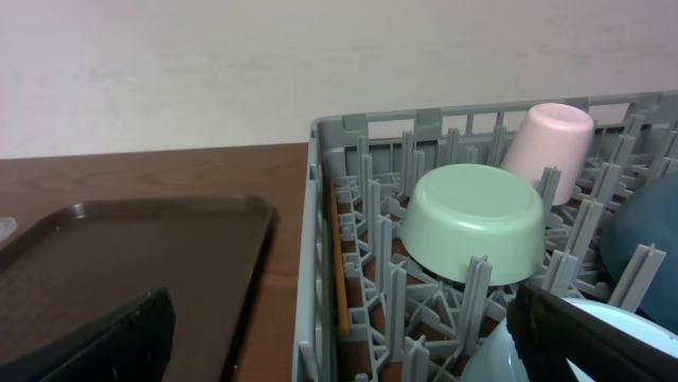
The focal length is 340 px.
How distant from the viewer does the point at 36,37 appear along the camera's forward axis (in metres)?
0.552

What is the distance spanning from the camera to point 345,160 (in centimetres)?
45.9

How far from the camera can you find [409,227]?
0.964 feet

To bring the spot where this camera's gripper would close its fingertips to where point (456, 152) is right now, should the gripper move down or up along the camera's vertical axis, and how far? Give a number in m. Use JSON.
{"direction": "up", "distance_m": 0.081}

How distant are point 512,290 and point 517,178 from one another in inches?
3.61

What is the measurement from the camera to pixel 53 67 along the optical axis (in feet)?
1.882

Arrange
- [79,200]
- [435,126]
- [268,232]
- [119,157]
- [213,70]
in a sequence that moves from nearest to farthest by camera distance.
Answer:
[268,232]
[435,126]
[79,200]
[213,70]
[119,157]

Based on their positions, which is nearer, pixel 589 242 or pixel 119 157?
pixel 589 242

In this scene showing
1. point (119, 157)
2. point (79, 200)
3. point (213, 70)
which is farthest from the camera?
point (119, 157)

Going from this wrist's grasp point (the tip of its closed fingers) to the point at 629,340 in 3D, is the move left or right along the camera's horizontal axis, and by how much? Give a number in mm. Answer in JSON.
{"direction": "right", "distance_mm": 55}

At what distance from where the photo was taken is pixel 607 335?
0.064 meters

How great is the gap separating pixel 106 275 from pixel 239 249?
137mm

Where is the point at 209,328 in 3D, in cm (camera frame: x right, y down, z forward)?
(-10.8, 11.8, 29.1)

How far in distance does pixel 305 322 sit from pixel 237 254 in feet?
0.710

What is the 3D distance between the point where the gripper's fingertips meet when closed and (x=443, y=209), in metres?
0.188

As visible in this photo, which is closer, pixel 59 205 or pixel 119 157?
pixel 59 205

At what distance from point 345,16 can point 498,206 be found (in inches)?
15.63

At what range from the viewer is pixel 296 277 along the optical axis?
0.338m

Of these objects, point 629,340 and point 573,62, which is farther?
point 573,62

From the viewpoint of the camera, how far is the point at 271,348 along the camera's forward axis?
0.273 metres

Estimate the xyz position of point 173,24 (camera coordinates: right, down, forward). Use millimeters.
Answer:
(-256, -258, 535)

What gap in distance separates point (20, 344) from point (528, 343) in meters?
0.385

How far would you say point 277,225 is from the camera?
1.358 feet

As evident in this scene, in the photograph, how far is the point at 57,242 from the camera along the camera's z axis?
1.345 feet

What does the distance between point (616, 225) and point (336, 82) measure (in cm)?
42.8

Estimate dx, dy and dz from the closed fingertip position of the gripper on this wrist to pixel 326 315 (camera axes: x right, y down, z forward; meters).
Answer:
(-0.006, 0.052, 0.143)

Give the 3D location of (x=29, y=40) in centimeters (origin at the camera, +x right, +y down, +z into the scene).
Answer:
(-49.9, -24.1, 55.5)
